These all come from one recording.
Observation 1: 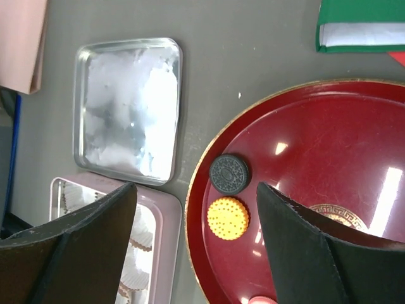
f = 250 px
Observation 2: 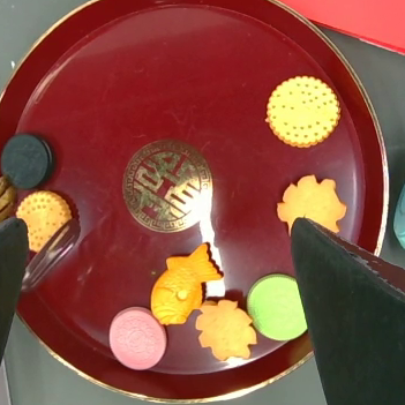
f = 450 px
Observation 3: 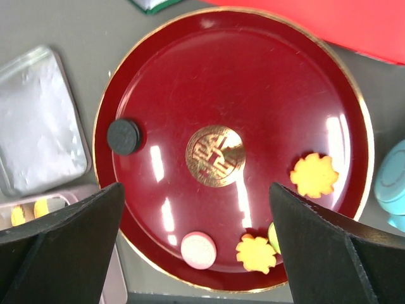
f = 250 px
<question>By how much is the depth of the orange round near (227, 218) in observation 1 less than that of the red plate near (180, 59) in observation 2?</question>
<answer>6.8 cm</answer>
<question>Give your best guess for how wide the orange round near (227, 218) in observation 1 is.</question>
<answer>4.8 cm</answer>
